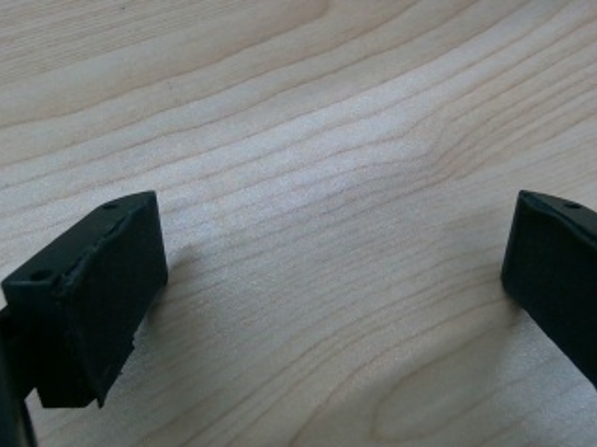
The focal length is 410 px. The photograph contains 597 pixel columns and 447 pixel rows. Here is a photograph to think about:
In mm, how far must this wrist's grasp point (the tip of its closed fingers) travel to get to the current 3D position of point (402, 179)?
22

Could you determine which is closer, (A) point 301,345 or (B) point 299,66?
(A) point 301,345

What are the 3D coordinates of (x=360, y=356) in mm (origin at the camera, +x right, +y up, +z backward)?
(15, -31, -94)

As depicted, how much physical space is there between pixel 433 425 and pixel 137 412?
6.6 cm

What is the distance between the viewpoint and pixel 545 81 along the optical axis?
126mm

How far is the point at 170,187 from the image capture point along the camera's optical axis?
11.2 centimetres

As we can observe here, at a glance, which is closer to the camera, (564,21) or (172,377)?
(172,377)

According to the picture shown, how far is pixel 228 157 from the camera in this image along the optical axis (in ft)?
0.378

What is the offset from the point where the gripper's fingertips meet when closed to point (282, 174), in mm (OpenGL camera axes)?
(-17, 16, -2)

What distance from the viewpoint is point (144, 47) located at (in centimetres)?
13.2

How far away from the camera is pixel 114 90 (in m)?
0.125

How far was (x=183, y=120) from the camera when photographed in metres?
0.120

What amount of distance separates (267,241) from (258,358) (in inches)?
1.15

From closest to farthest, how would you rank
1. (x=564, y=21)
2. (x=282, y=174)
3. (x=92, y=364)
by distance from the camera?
(x=92, y=364) < (x=282, y=174) < (x=564, y=21)

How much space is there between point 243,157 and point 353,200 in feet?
0.109

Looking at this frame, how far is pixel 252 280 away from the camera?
4.00 inches

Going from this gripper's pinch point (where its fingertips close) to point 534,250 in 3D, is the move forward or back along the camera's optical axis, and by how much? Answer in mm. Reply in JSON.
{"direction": "back", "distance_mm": 32}

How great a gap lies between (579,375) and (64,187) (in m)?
0.138

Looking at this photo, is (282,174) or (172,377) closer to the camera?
(172,377)

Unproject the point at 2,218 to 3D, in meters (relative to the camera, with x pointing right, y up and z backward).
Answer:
(-0.078, 0.001, -0.108)

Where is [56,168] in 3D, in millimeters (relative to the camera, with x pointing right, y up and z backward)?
(-68, 15, -114)

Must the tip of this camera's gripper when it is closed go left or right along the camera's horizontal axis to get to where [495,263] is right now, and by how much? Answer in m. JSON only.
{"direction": "right", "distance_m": 0.038}

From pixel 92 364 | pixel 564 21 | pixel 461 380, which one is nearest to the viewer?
pixel 92 364

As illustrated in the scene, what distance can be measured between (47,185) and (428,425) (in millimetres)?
115

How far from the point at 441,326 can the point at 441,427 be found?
22 millimetres

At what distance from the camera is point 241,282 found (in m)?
0.101

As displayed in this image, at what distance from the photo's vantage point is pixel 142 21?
13.6 centimetres
